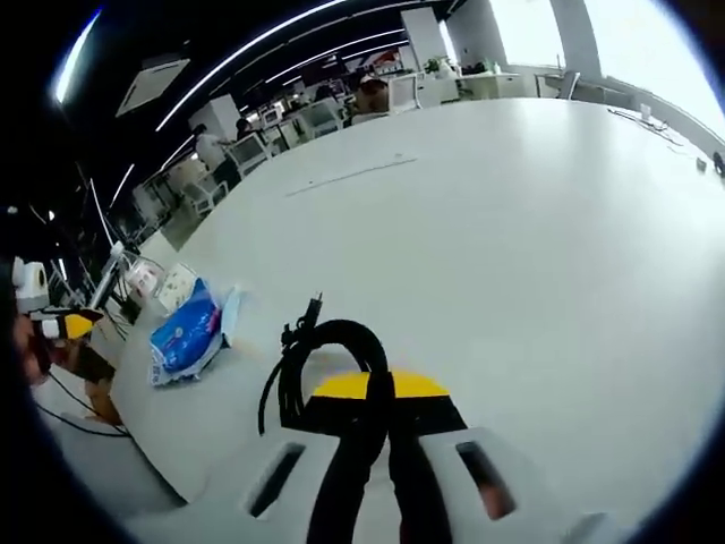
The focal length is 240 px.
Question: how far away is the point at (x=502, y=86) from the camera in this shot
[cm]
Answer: 202.4 centimeters.

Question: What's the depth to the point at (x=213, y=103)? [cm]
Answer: The depth is 363.6 centimeters.

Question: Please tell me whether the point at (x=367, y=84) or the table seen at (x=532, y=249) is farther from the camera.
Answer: The point at (x=367, y=84) is deeper.

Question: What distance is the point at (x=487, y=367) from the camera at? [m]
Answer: About 0.135 meters from the camera.

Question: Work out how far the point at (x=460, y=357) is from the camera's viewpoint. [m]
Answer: I'd estimate 0.148 meters.

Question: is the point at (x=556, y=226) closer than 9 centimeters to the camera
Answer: no

